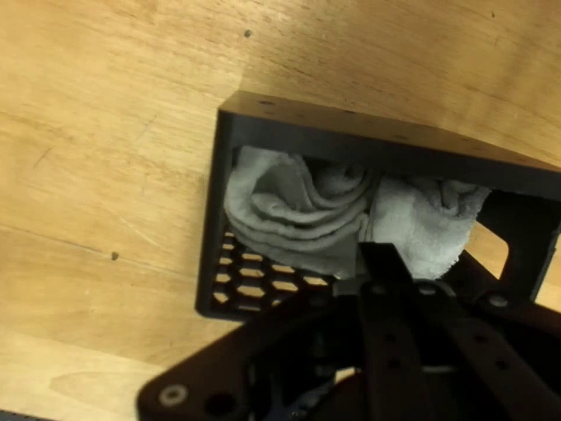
Question: How much farther from the camera is the spot at (7, 283) than the spot at (425, 248)? Answer in a sentence.
Answer: Depth difference is 0.100m.

Question: Work out how far the spot at (7, 283) is from the spot at (371, 16). Tell me briefly.
Answer: roughly 0.295m

Question: how far away is the spot at (458, 114) from the spot at (32, 55)
Answer in a sentence.
Answer: That's roughly 0.261m.

Question: Check: the spot at (32, 55) nearer than 0.6m to camera? Return a boolean.
Answer: True

Question: How far do you reckon the spot at (131, 83) is from the spot at (47, 152)? Tell me briefly.
Answer: roughly 0.069m

Question: Work out how far the spot at (458, 114) is from the camera's viewpoint. Answer in a sentence.
Answer: It's 0.276m away.

Question: Need depth of the spot at (371, 16) from the camera. Answer in a sentence.
Answer: That's 0.256m.

